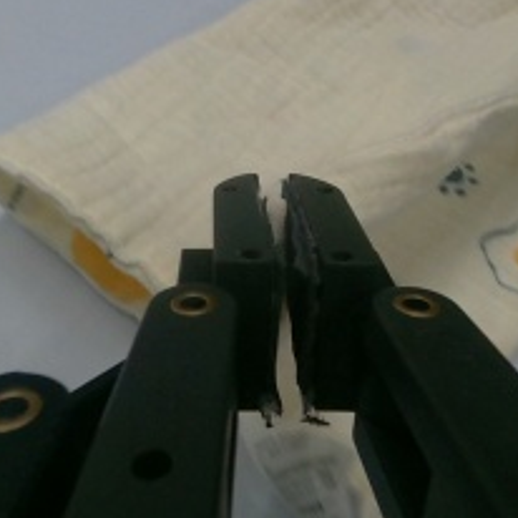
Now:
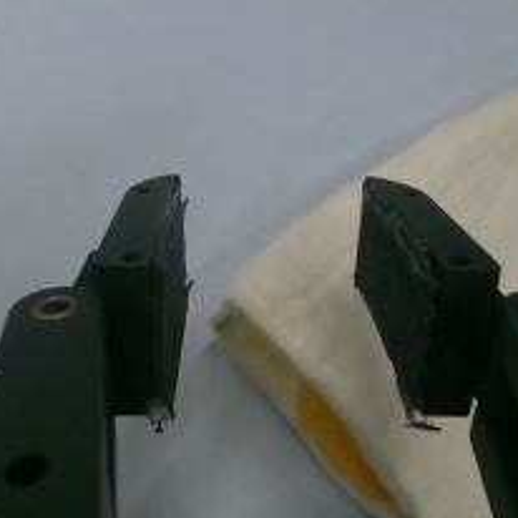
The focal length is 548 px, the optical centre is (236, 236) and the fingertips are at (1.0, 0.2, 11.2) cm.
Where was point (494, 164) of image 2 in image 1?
[219, 52]
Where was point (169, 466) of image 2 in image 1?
out of view
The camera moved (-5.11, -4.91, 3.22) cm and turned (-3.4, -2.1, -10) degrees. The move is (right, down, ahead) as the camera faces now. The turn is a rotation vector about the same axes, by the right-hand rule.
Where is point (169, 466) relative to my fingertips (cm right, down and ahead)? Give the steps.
Match in image 1: out of view, so can't triangulate
Depth ≈ 11.9 cm
Right of the camera = (x - centre x) · depth / focal length = (169 - 236) · 11.9 / 548 = -1.5 cm
Down from the camera = (y - centre y) · depth / focal length = (466 - 236) · 11.9 / 548 = 5.0 cm
Offset = (right, down, depth) - fingertips = (-1.5, 5.0, 11.9) - (1.0, 0.2, 11.2) = (-2.5, 4.8, 0.7) cm
Between the fingers? no
